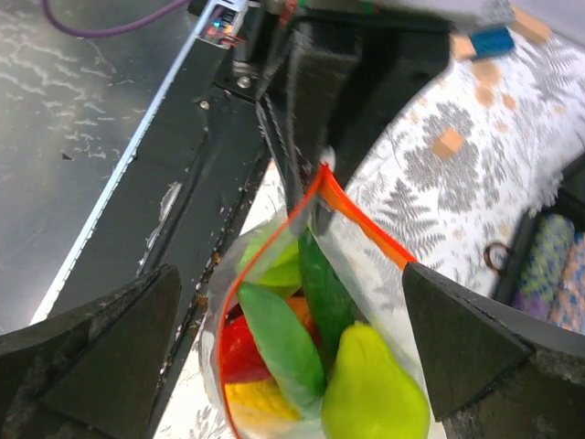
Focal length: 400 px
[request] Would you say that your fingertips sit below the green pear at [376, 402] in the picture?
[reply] no
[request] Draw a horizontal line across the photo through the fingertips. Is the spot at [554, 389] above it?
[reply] no
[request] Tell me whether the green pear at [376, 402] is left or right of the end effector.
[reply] right
